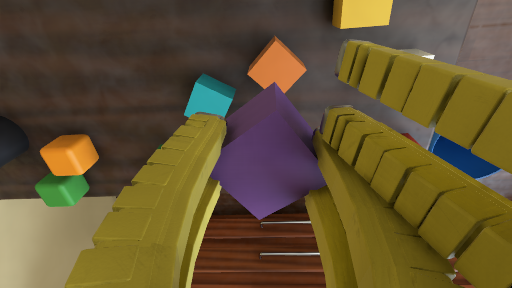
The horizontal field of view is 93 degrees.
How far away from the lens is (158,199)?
0.079 meters

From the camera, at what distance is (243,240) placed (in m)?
1.240

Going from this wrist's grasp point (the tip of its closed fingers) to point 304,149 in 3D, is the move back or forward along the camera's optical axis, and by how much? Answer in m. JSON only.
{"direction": "back", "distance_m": 0.023}

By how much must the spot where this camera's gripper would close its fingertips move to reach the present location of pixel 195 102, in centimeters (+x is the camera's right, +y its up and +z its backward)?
(-9.0, 6.4, -18.8)

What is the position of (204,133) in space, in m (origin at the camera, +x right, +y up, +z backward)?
(-0.025, 0.005, -0.118)

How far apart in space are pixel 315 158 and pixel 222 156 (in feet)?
0.159

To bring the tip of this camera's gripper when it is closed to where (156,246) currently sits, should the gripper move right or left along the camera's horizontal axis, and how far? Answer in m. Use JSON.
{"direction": "left", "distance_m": 0.033}

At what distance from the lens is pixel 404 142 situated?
0.093 meters

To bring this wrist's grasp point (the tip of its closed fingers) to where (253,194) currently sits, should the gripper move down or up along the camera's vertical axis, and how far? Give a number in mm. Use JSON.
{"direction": "down", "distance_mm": 22}

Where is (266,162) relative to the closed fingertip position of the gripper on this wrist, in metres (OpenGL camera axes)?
(-0.001, -0.002, 0.018)

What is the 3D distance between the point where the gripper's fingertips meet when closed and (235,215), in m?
1.311

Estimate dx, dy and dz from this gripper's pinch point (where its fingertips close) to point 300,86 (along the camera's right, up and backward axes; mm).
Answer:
(59, 92, -213)

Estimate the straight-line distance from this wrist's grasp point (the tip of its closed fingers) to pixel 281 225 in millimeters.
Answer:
1217

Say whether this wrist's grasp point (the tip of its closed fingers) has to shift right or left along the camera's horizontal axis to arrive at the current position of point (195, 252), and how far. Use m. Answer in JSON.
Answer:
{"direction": "left", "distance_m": 0.033}

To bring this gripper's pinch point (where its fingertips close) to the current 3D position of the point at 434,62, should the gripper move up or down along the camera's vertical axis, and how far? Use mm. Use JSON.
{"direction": "up", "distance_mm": 32}

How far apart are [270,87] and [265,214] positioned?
0.077m

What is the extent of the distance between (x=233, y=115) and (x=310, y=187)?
6.6cm

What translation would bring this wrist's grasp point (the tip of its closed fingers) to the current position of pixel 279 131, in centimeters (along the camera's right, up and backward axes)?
(0.5, 1.3, 2.8)

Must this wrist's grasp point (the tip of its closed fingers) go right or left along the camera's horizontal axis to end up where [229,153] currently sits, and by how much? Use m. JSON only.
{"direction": "left", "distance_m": 0.020}

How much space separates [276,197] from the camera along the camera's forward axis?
0.142m
